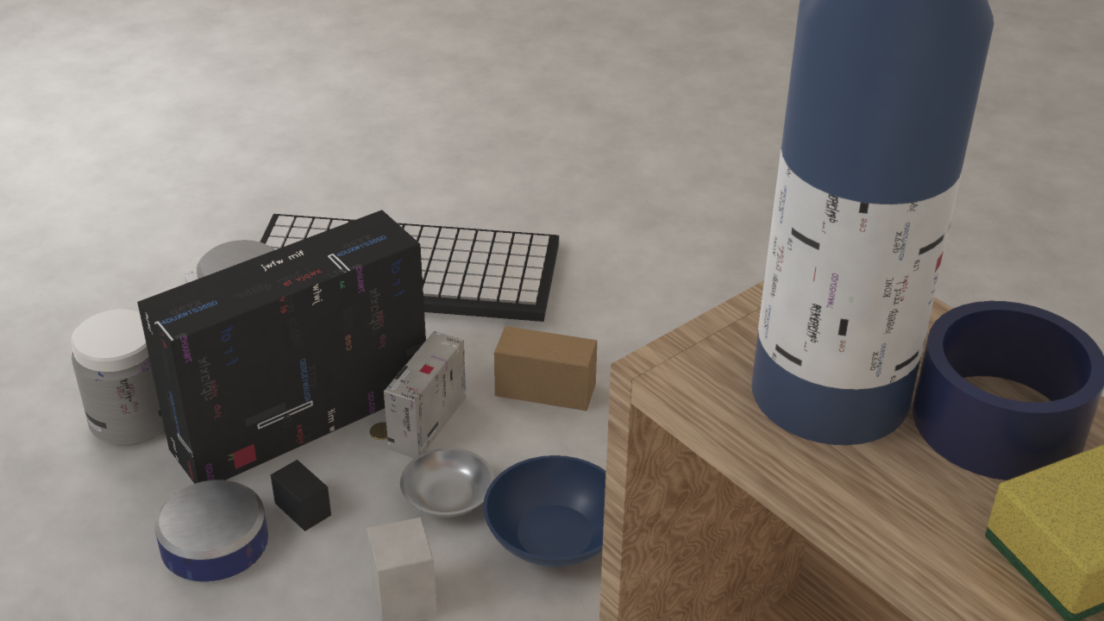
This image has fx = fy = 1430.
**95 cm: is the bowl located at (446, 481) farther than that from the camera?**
yes

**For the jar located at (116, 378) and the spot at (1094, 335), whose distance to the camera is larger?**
The spot at (1094, 335), it's more distant.

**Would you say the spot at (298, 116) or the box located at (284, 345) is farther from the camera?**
It's the spot at (298, 116).

